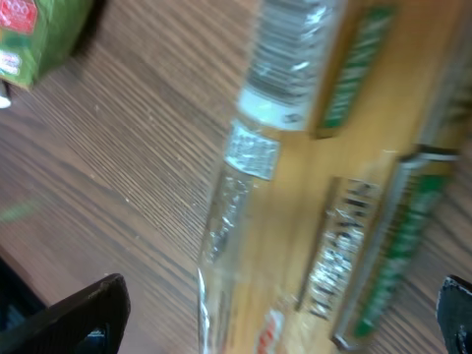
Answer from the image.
Lateral offset, tool tip to the packet at [24, 29]?
0.115 m left
How deep is the packet at [24, 29] relative to the fingertips, in the gripper's pointing direction?
0.082 m
In its own camera frame, must the tool tip rise or drop to point straight at the packet at [24, 29]?
up
